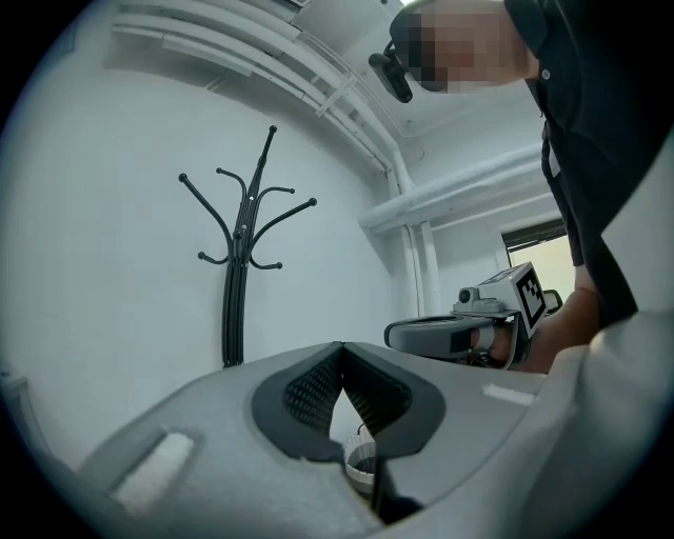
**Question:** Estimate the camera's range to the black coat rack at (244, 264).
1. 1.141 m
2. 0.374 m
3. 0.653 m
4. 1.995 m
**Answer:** 2

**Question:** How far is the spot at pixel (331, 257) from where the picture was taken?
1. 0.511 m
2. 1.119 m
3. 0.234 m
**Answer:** 2

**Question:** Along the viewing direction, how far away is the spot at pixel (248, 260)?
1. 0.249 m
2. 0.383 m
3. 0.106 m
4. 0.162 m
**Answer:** 2

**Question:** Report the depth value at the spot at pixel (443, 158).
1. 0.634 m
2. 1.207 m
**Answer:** 2

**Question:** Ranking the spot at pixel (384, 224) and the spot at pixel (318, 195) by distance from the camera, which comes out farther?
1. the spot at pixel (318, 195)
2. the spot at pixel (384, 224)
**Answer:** 2

